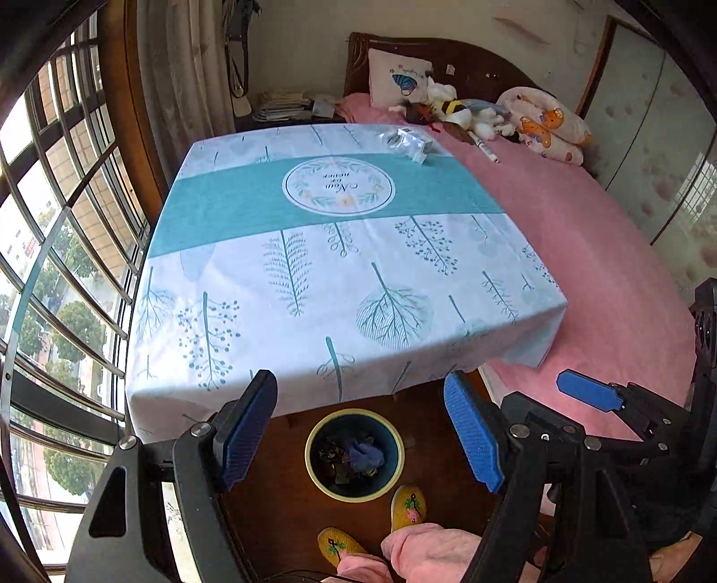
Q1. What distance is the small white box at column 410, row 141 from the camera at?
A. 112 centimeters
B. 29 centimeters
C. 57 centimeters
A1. C.

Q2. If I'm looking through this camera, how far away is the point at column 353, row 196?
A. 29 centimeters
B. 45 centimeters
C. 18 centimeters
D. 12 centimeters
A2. B.

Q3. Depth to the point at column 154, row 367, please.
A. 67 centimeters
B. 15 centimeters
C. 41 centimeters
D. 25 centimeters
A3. D.

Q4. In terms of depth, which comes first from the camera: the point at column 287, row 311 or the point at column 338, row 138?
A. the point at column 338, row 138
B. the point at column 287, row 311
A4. B.

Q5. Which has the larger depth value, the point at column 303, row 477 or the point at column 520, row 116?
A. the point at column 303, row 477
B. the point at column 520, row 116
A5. B.

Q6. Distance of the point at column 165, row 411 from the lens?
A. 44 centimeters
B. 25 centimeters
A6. B.

